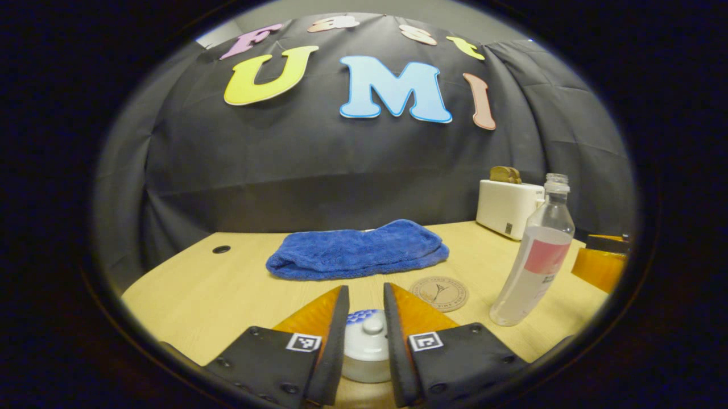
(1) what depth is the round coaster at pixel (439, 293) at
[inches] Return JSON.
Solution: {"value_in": 9.1}
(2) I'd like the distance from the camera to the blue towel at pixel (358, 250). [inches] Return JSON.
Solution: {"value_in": 14.4}
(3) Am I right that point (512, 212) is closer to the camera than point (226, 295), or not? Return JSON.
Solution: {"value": false}
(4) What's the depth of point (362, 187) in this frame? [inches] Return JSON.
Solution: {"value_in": 21.6}
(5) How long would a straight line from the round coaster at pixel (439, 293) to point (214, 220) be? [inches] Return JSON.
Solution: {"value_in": 28.0}
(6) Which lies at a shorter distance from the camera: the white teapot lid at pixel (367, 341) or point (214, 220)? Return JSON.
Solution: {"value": "white teapot lid at pixel (367, 341)"}
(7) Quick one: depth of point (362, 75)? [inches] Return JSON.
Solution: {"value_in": 18.2}
